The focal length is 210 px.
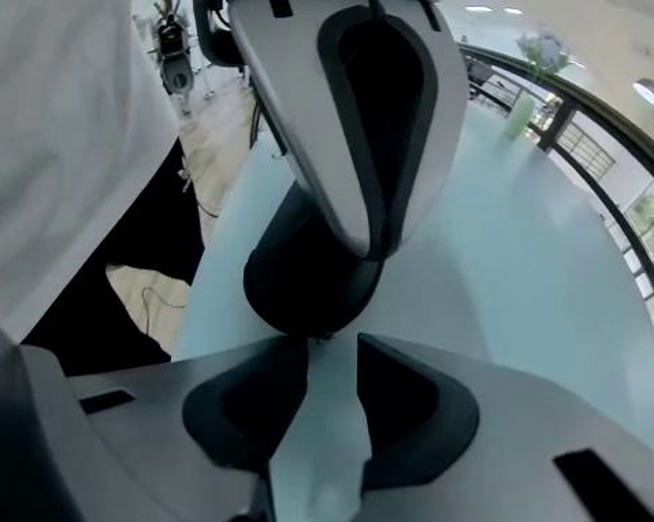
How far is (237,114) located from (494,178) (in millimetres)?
2519

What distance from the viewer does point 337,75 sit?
57mm

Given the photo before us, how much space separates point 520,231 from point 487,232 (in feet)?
0.216

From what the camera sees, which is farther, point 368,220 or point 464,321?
point 464,321

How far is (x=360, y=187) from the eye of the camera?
0.245 ft

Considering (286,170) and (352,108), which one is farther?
(286,170)

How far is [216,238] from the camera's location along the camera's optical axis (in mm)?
159

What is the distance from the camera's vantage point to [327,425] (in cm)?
10.1

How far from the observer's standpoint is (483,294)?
148mm

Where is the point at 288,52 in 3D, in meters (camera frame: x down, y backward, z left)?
(-0.074, -0.052, 0.015)

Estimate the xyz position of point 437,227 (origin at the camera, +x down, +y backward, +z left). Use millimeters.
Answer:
(-32, -188, -110)

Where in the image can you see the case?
(303, 280)

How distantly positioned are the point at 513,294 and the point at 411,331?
0.115 meters

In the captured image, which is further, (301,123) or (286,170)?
(286,170)

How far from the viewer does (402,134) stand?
0.075 metres

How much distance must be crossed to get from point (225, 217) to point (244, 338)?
0.343 feet

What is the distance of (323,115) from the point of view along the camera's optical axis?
61 millimetres

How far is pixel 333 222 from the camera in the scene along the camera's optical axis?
80mm
